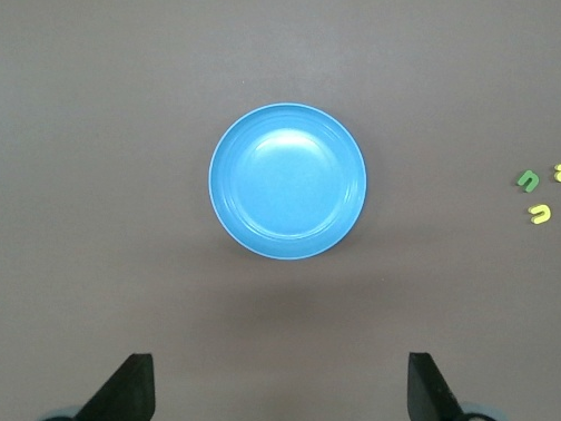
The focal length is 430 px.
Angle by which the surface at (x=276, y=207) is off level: 3°
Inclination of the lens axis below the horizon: 80°
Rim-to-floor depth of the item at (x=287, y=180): 0.02 meters
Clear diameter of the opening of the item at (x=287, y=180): 0.18 meters
